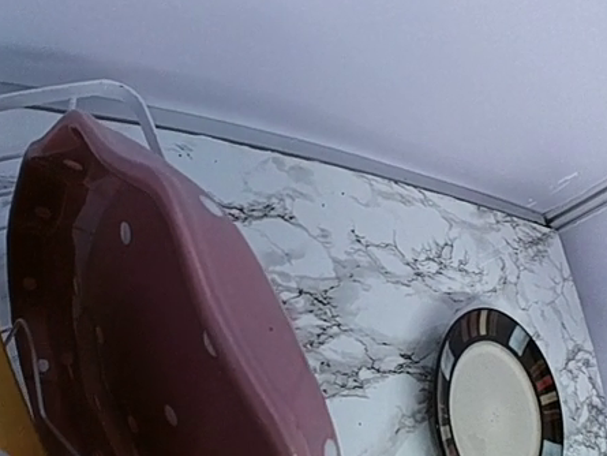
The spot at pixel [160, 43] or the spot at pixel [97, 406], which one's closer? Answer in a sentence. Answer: Looking at the spot at pixel [97, 406] and the spot at pixel [160, 43], what sits nearer the lens is the spot at pixel [97, 406].
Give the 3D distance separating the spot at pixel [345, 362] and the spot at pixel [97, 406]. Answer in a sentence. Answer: The distance separating the spot at pixel [345, 362] and the spot at pixel [97, 406] is roughly 235 mm.
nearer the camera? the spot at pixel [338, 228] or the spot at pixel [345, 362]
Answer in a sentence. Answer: Of the spot at pixel [338, 228] and the spot at pixel [345, 362], nearest the camera position is the spot at pixel [345, 362].
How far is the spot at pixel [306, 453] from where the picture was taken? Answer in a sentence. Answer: The spot at pixel [306, 453] appears at a camera distance of 70 mm.
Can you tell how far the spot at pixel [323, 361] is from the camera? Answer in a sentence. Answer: By my estimate, the spot at pixel [323, 361] is 341 mm from the camera.
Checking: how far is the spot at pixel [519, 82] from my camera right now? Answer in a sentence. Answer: The estimated depth of the spot at pixel [519, 82] from the camera is 422 mm.
